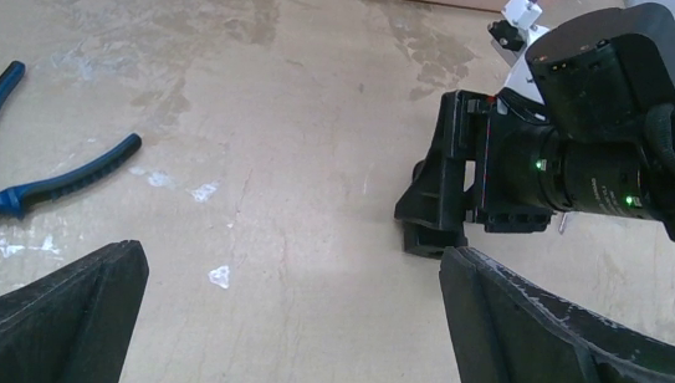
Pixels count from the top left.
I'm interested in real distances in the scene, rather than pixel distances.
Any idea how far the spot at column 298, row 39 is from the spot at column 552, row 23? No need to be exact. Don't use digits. thirty-five centimetres
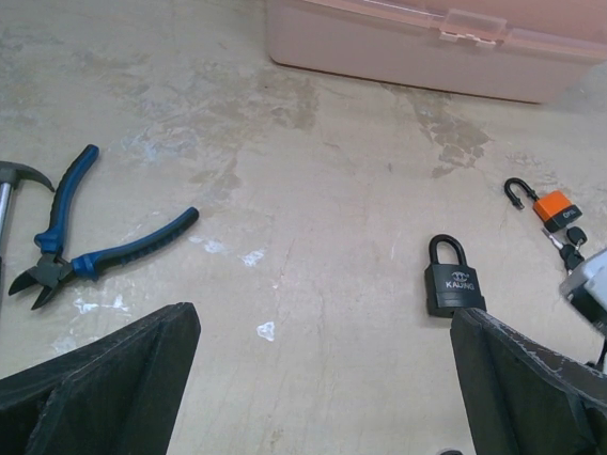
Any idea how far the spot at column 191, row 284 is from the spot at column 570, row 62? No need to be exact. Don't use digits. fifty-one centimetres
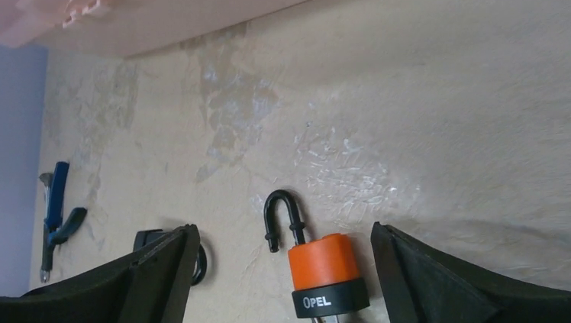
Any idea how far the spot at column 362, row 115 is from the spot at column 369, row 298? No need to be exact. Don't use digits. eleven centimetres
